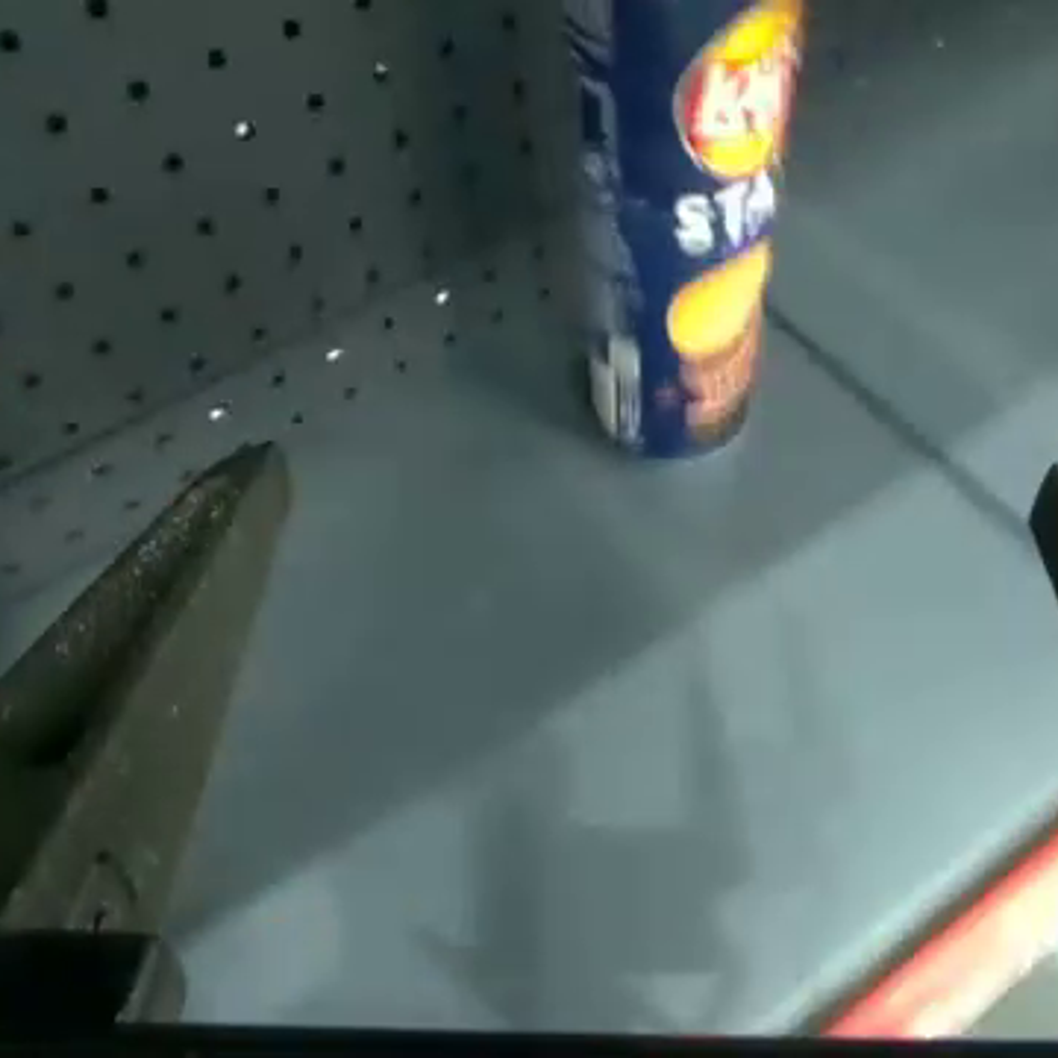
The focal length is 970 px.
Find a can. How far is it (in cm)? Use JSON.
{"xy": [686, 60], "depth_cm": 27.2}
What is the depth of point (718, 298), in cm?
33.9
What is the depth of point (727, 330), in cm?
35.0
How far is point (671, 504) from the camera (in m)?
0.383
